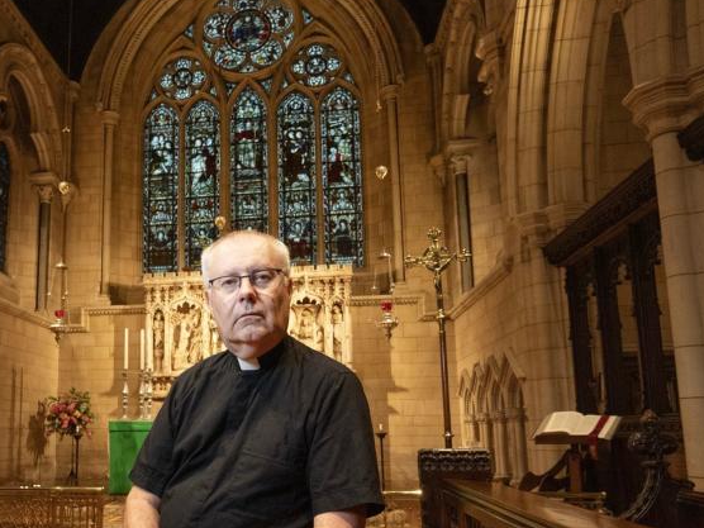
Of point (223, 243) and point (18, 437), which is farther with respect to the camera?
point (18, 437)

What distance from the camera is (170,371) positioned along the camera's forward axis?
35.1 ft

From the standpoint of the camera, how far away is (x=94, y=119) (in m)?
13.5

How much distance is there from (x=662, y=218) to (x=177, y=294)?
817cm

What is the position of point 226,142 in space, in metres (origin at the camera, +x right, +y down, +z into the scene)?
(-2.97, -2.72, 14.16)

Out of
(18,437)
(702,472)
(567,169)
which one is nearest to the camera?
(702,472)

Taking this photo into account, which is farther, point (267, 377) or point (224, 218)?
point (224, 218)

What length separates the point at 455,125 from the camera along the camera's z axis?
1211 cm

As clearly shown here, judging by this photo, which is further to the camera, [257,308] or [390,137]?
[390,137]

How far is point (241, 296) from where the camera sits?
145 cm

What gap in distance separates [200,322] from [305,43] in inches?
288

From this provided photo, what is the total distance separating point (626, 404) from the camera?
6.98 meters

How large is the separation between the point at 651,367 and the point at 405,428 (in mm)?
6009

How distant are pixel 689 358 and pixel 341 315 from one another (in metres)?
6.92

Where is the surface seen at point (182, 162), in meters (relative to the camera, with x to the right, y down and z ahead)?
(-3.93, -2.28, 13.91)

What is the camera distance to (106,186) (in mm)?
12971

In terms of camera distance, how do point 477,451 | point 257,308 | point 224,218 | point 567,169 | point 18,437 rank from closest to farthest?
point 257,308, point 477,451, point 567,169, point 18,437, point 224,218

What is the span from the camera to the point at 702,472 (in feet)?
15.3

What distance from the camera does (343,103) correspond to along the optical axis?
14612 millimetres

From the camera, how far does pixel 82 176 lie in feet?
42.9

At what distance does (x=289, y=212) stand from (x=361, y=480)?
41.3 ft

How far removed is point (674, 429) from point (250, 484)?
18.6 feet

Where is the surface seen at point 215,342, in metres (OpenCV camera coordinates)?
(-2.52, 1.44, 10.89)
